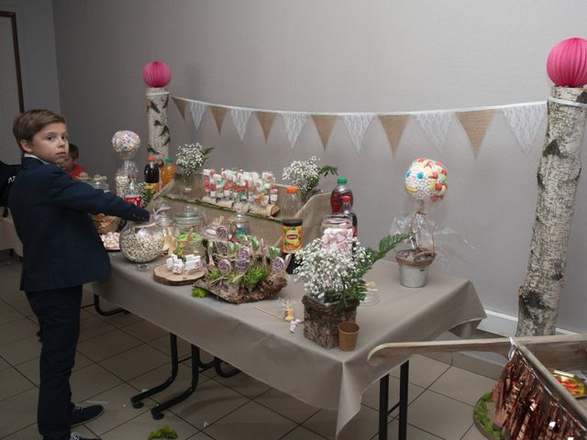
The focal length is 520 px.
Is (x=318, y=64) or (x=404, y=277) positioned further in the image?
(x=318, y=64)

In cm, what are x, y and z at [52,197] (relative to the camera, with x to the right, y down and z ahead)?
(-92, -9, 199)

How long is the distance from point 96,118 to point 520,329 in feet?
14.7

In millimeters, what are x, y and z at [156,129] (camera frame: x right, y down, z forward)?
(-998, -658, 3775)

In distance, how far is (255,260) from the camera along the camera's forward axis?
201 cm

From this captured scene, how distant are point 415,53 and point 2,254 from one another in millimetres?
4252

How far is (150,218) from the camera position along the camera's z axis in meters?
2.48

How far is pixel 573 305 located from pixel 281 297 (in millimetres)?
1494

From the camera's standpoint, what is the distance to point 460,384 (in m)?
2.78

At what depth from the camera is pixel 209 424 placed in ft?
8.00

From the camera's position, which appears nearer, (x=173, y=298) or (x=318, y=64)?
(x=173, y=298)

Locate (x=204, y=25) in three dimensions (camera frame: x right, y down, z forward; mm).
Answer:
(-667, -1453, 3865)

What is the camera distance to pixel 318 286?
1550 millimetres

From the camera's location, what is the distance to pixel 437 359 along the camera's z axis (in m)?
3.04

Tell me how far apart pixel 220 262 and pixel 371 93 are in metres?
1.53

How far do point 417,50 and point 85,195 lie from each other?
1.83 m

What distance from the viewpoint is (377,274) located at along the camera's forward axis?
2.22 m

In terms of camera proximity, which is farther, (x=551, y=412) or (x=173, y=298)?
(x=173, y=298)

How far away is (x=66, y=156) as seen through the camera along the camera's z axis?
7.00 feet

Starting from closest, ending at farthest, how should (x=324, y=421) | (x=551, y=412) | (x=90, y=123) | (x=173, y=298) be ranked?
(x=551, y=412) < (x=173, y=298) < (x=324, y=421) < (x=90, y=123)

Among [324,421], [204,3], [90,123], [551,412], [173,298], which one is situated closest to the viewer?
[551,412]

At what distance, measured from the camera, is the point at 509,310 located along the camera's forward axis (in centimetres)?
272

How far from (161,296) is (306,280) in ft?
2.45
